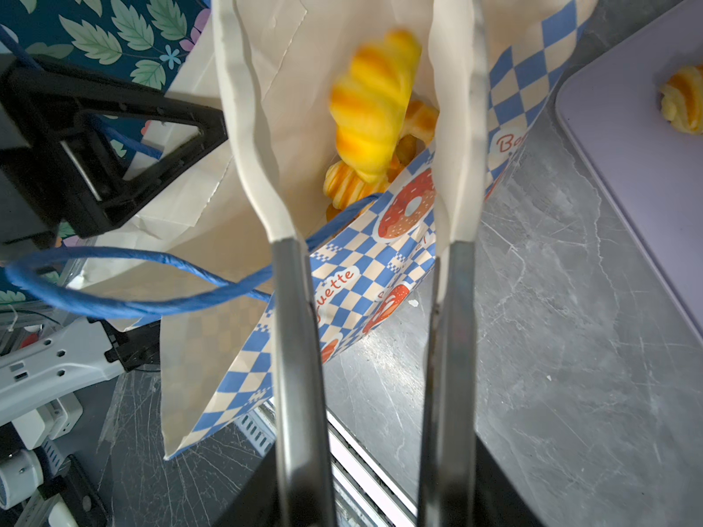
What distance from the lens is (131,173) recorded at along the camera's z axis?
0.526 feet

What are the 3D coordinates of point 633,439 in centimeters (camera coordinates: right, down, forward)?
(31.2, 18.3, 30.6)

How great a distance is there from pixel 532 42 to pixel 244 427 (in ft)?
1.788

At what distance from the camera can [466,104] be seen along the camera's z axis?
72 mm

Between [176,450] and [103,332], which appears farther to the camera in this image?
[103,332]

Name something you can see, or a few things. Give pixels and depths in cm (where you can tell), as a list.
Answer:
- blue cord handle (139, 282)
- flat lilac tray (686, 229): 28.2 cm
- blurred golden croissant (372, 104): 17.9 cm

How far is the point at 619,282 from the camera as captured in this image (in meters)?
0.308

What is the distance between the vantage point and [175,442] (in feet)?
0.530

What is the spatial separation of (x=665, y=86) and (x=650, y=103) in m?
0.023

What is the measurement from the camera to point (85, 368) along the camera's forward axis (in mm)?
336

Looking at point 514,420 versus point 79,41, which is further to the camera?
point 79,41

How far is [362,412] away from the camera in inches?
16.44

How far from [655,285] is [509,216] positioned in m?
0.165

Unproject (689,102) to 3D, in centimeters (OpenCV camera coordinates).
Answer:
(32.7, -14.7, 25.4)

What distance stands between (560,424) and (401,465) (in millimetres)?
203

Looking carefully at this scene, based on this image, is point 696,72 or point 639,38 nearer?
point 696,72

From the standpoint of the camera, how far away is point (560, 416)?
0.331m

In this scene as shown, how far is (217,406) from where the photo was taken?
0.533ft
